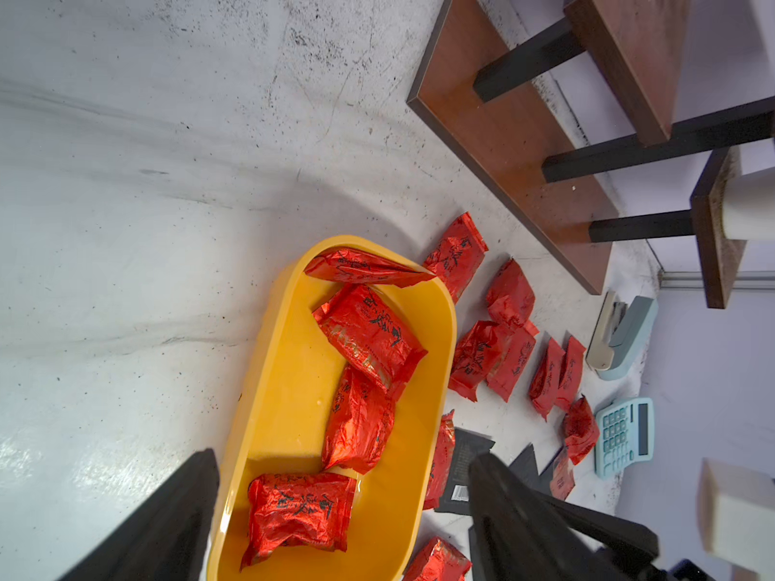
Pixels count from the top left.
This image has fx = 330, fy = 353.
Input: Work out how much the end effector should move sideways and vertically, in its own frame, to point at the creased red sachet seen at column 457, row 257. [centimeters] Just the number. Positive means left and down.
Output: -11.8, 4.3
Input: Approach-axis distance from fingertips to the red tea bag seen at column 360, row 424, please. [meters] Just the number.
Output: 0.138
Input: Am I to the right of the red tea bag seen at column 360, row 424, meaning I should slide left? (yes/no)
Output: no
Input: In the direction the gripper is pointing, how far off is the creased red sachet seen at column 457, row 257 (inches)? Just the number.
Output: 10.3
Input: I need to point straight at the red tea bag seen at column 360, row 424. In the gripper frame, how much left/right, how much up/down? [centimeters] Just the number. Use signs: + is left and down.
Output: -1.1, 13.8
